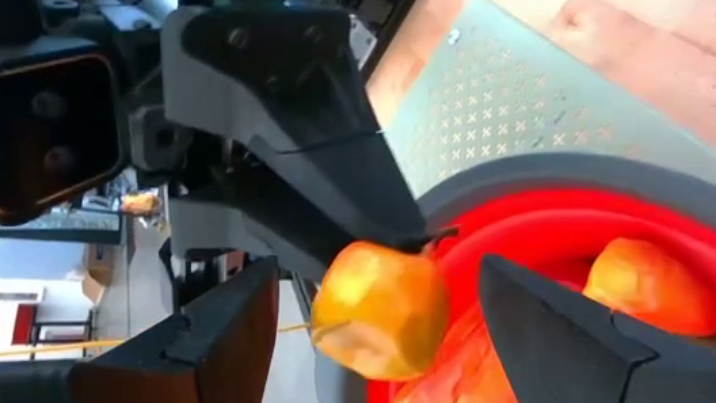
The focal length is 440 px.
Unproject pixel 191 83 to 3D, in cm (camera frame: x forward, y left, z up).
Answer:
(10.9, 4.2, 3.0)

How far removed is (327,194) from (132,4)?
0.377 ft

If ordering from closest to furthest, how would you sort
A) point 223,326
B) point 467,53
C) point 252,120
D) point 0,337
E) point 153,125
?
point 223,326 → point 252,120 → point 153,125 → point 467,53 → point 0,337

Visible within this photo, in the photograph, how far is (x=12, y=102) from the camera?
0.358ft

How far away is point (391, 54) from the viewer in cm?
60.4

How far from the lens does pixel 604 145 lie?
0.21 meters

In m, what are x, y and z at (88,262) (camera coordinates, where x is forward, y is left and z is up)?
(5.550, 3.526, -0.800)

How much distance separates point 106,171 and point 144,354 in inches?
3.84

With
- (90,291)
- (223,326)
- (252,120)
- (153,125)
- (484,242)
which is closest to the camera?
(223,326)

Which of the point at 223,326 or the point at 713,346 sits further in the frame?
the point at 713,346

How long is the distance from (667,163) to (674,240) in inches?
2.93

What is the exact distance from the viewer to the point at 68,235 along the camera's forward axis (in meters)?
5.35

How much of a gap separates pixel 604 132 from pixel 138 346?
0.723ft

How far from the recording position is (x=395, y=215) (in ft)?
0.32

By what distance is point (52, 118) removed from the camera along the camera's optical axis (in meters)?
0.12

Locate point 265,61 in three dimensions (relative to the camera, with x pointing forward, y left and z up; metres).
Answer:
(0.115, 0.025, 0.037)

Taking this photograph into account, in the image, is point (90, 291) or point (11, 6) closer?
point (11, 6)

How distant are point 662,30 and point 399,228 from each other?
1.178 feet

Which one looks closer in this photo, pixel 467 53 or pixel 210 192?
pixel 210 192

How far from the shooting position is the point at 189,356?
0.06 m

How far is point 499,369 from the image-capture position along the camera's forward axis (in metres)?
0.16

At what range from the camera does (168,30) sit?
0.347 ft

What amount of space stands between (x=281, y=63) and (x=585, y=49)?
1.181ft
